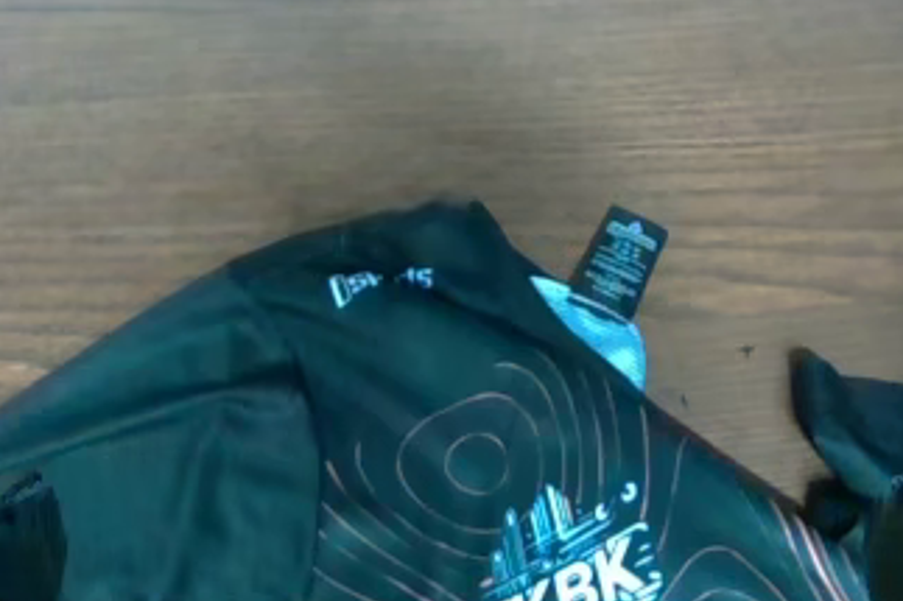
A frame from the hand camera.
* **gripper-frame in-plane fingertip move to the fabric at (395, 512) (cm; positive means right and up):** -3.1, -19.9
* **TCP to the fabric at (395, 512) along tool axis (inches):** 7.9
